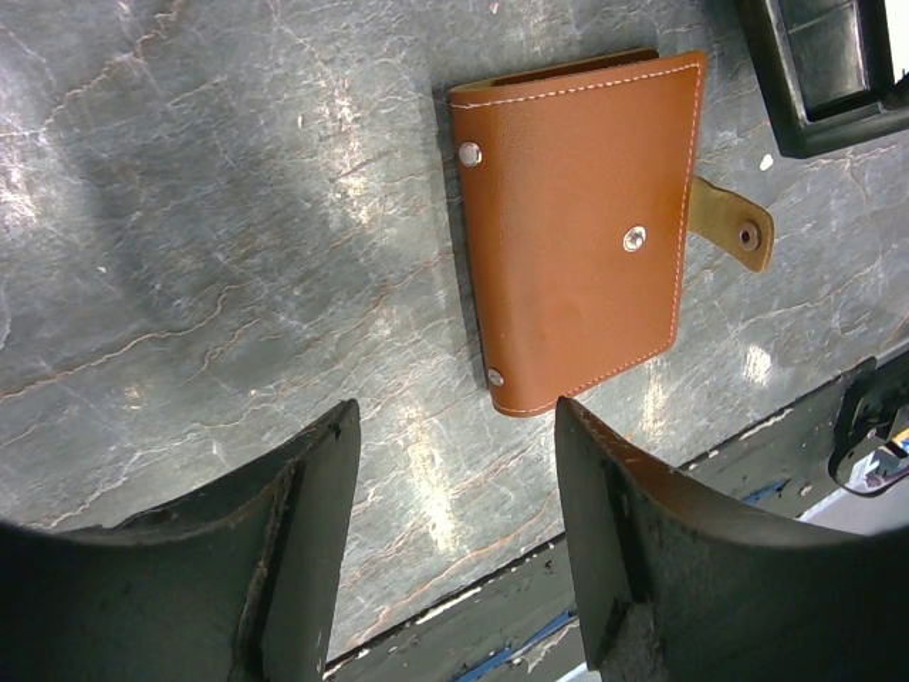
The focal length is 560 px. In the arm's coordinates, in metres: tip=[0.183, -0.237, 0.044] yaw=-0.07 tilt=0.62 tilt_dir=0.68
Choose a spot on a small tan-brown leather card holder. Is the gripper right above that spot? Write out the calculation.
Small tan-brown leather card holder: at (575, 152)
Where the gripper would land: (403, 359)
Error right in the picture ≈ 0.048 m
Error up in the picture ≈ 0.062 m
Picture right, in the arm's axes = (cos(yaw), sin(yaw)) = (cos(-0.07), sin(-0.07)) = (0.998, -0.070)
Picture up, in the arm's axes = (-sin(yaw), cos(yaw)) = (0.070, 0.998)
Move = error right * picture right + error up * picture up = 0.048 * (0.998, -0.070) + 0.062 * (0.070, 0.998) = (0.052, 0.059) m
Goal = tip + move = (0.183, -0.237) + (0.052, 0.059) = (0.235, -0.178) m
Distance to move = sqrt(0.052^2 + 0.059^2) = 0.079 m
Lined up (within 0.02 m)? 0.079 >= 0.02, so no
